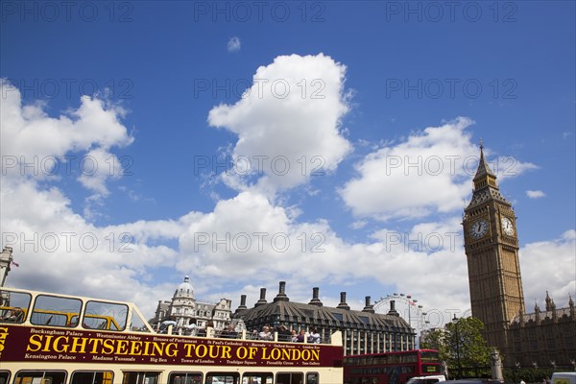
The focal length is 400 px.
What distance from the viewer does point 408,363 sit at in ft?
105

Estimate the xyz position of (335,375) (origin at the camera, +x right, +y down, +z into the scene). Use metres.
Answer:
(2.01, 7.77, 16.78)

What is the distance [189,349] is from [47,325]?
14.8ft

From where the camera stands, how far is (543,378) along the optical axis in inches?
2109

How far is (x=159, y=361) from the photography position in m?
13.3

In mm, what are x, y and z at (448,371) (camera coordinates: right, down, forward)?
(23341, 25989, 57625)

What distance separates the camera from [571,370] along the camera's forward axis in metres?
72.5

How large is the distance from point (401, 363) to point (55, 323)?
28252mm

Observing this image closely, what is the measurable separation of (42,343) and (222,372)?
5864 mm

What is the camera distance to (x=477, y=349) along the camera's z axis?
5694cm

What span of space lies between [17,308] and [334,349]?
11.8 meters

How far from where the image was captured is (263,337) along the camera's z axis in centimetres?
1614

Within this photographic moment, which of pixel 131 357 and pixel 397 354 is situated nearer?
pixel 131 357

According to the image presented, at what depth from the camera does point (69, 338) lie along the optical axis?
11.9 m

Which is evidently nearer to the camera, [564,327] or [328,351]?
[328,351]

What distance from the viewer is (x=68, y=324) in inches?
479

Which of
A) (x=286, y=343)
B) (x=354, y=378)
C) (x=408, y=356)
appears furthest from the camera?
(x=354, y=378)

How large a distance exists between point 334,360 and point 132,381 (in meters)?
8.18

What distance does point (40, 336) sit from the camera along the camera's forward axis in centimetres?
1159

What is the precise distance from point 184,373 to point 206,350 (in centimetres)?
101

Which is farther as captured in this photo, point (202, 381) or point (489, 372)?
point (489, 372)

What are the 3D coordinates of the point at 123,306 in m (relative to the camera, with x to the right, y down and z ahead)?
(-5.45, 3.80, 13.15)

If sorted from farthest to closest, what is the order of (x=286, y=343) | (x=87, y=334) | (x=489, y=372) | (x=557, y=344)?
(x=557, y=344), (x=489, y=372), (x=286, y=343), (x=87, y=334)
